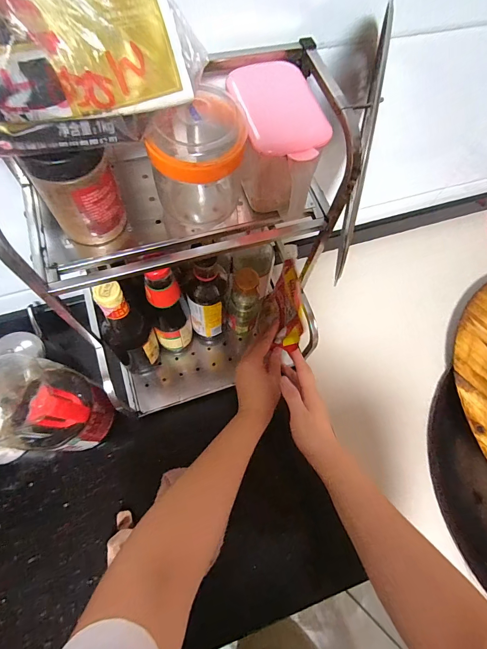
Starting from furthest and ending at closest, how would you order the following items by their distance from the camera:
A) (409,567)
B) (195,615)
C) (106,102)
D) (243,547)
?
(243,547) → (195,615) → (409,567) → (106,102)

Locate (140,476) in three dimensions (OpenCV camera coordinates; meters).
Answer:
(-0.171, 0.251, 0.560)

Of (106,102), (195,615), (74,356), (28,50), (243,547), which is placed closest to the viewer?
(28,50)

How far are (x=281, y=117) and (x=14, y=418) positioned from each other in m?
0.503

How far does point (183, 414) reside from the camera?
608mm

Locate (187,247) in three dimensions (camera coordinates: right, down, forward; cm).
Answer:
(-6.5, -9.0, 39.7)

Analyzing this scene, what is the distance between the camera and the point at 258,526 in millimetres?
584

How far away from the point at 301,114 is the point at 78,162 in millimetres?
194

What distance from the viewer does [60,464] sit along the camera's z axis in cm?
53.9

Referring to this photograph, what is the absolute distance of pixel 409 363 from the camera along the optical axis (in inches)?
27.52

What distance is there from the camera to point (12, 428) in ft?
1.546

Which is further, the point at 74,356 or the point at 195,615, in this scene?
the point at 74,356

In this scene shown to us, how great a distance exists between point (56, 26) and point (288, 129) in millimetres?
181

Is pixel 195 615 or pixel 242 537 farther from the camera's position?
pixel 242 537

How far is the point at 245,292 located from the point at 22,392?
1.144 ft

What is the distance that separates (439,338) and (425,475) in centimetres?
26.7

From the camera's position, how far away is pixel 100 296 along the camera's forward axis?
1.204 ft

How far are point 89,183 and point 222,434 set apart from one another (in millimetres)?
316

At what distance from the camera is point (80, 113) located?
0.217 metres

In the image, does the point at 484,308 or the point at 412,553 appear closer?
the point at 412,553

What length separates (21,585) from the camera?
49.4cm

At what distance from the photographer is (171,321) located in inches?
19.83

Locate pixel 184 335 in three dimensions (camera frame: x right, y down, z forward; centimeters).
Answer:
(-9.7, 1.8, 55.2)
